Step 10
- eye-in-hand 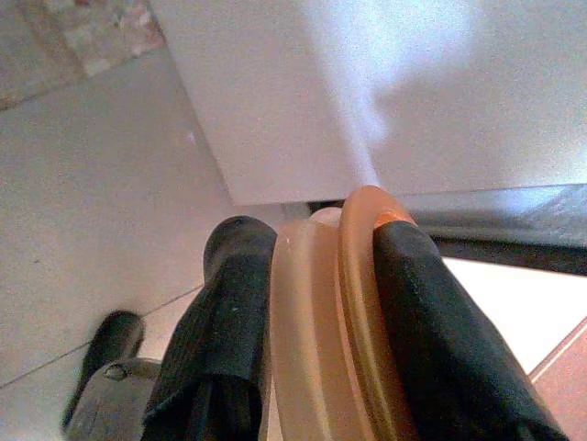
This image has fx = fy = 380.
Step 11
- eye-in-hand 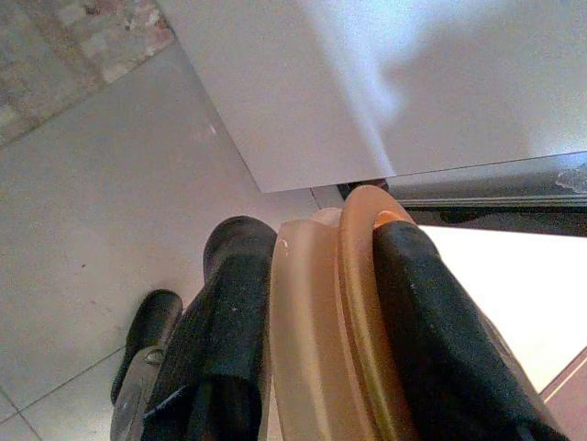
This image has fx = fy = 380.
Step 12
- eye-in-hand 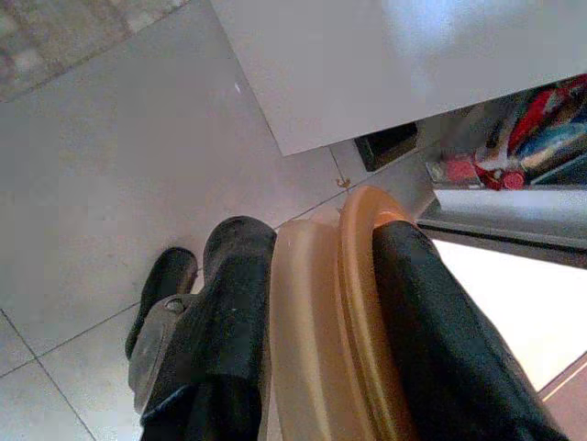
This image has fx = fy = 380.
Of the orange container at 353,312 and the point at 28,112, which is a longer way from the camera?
point at 28,112
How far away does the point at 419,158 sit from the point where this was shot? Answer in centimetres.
72.1
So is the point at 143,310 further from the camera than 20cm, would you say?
Yep.
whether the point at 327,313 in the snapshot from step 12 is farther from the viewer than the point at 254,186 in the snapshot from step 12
Nope.
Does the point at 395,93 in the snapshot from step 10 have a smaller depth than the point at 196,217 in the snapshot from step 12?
Yep.
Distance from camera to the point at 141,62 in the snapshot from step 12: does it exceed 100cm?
Nope.
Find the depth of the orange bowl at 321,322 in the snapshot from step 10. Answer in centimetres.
6.6
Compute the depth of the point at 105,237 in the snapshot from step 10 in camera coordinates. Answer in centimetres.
56.6
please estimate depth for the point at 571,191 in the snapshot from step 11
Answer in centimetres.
31.7
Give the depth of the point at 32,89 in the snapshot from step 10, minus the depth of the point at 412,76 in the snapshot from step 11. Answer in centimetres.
30.7
